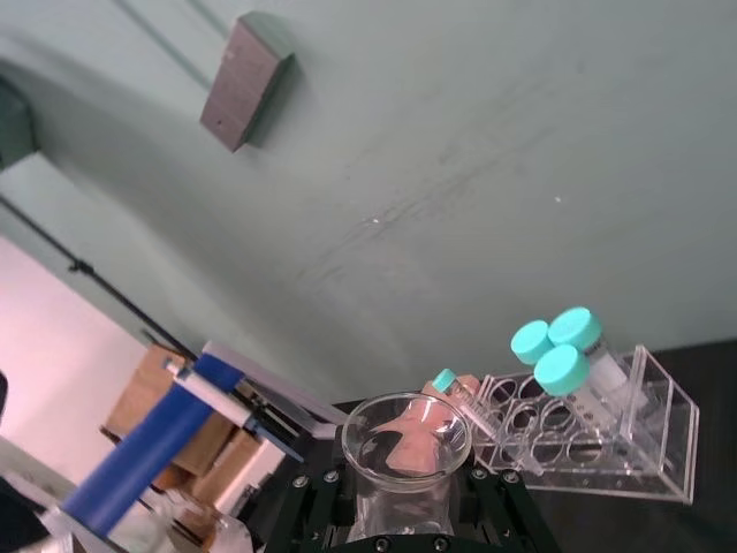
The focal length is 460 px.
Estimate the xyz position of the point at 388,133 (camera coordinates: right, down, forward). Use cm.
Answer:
(2.4, -16.5, 51.9)

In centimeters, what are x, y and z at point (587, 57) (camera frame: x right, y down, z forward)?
(18.2, -18.2, 37.1)

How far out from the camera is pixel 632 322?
530 millimetres

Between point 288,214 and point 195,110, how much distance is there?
200 millimetres

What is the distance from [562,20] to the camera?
0.36m

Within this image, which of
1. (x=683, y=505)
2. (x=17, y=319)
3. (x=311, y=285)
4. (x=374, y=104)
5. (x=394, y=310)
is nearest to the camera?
(x=683, y=505)

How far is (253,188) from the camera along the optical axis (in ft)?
2.34

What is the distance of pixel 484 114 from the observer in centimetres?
44.9

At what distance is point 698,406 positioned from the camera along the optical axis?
35.8 cm

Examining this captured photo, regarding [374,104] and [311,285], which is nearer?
[374,104]

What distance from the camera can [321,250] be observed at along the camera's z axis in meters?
0.74

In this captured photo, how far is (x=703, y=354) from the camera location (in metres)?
0.39

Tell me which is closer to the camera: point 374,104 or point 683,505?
point 683,505

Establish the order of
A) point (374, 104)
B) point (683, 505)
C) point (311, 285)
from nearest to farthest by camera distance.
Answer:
point (683, 505)
point (374, 104)
point (311, 285)

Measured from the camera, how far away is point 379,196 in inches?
23.45

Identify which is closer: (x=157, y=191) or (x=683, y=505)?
(x=683, y=505)

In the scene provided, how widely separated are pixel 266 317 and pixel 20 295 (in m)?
0.80

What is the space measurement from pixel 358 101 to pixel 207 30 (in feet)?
0.69

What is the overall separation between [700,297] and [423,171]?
32.5 cm

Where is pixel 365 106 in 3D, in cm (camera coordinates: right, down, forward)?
(-0.2, -19.2, 50.9)

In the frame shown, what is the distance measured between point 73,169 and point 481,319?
88.4cm

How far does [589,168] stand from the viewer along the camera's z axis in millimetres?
436

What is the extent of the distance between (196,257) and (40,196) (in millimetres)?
500
